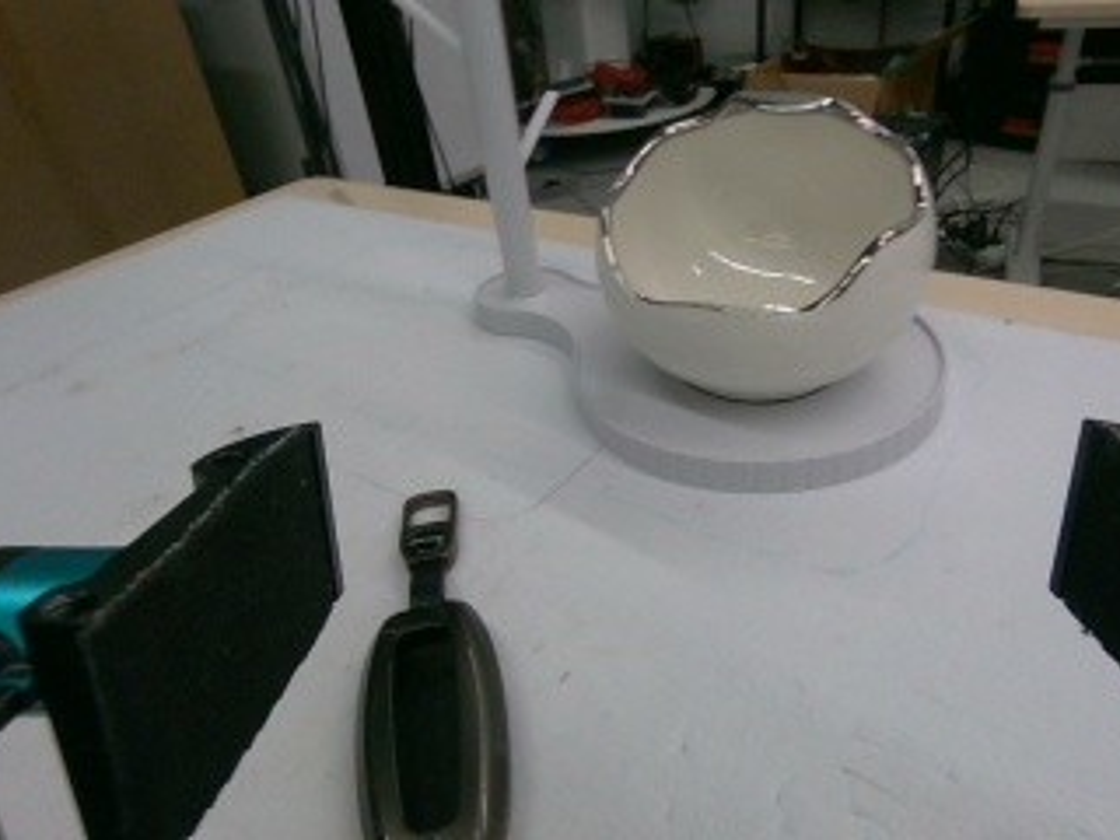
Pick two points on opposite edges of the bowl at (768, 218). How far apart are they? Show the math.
True size ≈ 12.5 cm
Edge pixels: (766, 103), (766, 400)
Apparent size = 400 − 103 = 297 px
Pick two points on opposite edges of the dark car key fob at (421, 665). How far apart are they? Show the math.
True size ≈ 3.7 cm
Edge pixels: (369, 665), (495, 665)
Apparent size = 495 − 369 = 126 px
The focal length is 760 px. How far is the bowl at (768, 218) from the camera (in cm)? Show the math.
Depth = focal length × true size / apparent size = 760 × 12.5 / 297 = 32.0 cm
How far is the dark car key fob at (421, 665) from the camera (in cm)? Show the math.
Depth = focal length × true size / apparent size = 760 × 3.7 / 126 = 22.3 cm
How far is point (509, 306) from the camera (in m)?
0.419
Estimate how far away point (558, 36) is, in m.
3.060
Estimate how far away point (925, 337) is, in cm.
35.2
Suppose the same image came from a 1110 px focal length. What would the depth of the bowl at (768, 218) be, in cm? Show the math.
Depth = focal length × true size / apparent size = 1110 × 12.5 / 297 = 46.7 cm
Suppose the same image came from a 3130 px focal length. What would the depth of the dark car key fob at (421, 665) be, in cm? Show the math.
Depth = focal length × true size / apparent size = 3130 × 3.7 / 126 = 91.9 cm
